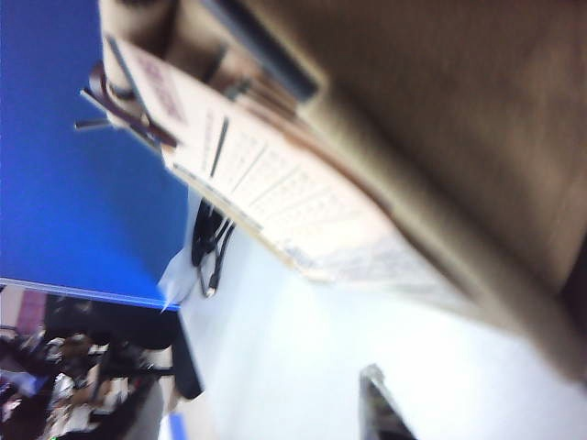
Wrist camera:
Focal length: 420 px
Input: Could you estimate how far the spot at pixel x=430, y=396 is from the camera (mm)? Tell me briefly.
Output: The camera sees the spot at pixel x=430, y=396 at a depth of 178 mm.
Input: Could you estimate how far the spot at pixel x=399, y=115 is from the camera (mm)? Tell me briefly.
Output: The camera sees the spot at pixel x=399, y=115 at a depth of 94 mm.
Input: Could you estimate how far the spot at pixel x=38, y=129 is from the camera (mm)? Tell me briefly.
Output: The camera sees the spot at pixel x=38, y=129 at a depth of 546 mm.
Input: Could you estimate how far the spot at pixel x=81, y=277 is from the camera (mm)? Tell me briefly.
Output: The camera sees the spot at pixel x=81, y=277 at a depth of 603 mm.
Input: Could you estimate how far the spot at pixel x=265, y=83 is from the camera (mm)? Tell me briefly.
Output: The camera sees the spot at pixel x=265, y=83 at a depth of 89 mm.
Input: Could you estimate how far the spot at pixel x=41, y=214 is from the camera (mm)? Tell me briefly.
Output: The camera sees the spot at pixel x=41, y=214 at a depth of 566 mm.
